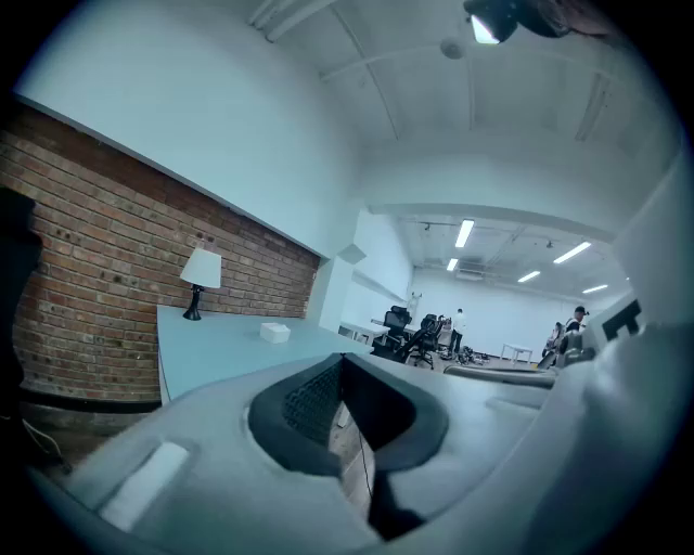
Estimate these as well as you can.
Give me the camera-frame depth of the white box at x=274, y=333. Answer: ~76 cm
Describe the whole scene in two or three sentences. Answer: A wide-angle view shows a bright indoor workspace with white walls, a brick section on the left, and a pale table holding a lamp and a small white object. In the background there are black office chairs, more tables and a few people under ceiling lights. A pale device with dark, curved parts fills the foreground.
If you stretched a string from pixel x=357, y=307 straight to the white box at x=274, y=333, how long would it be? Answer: ~213 cm
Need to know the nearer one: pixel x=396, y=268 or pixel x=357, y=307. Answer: pixel x=357, y=307
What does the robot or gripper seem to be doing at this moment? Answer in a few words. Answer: Waiting near a table, holding nothing
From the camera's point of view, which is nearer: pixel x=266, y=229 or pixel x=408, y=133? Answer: pixel x=266, y=229
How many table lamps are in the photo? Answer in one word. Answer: One
